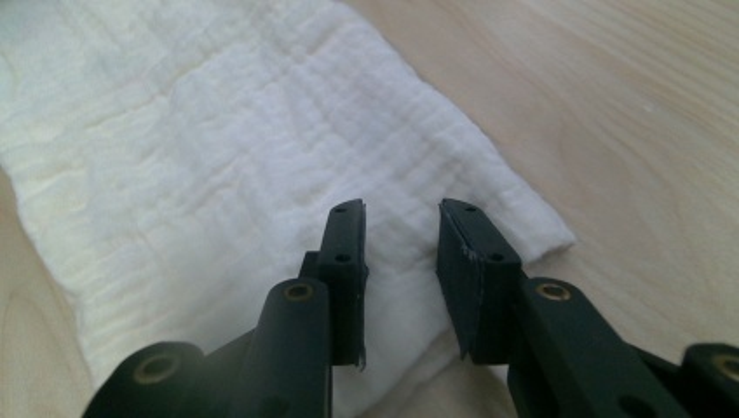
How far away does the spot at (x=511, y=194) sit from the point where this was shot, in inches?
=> 4 inches
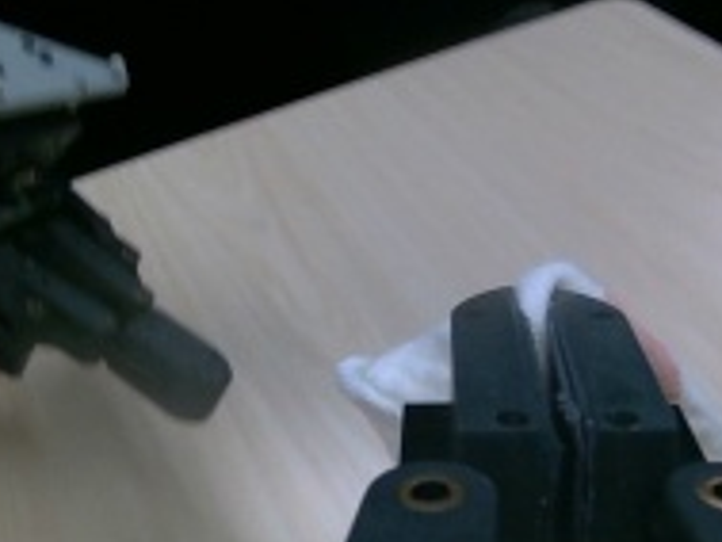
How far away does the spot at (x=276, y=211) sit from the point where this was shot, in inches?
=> 20 inches
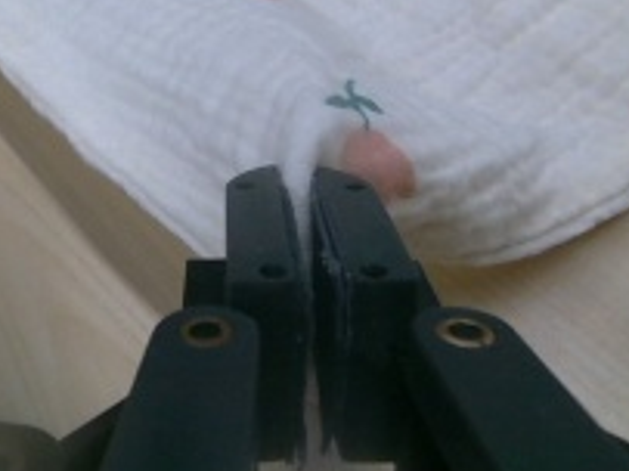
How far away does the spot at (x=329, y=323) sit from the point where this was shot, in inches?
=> 3 inches
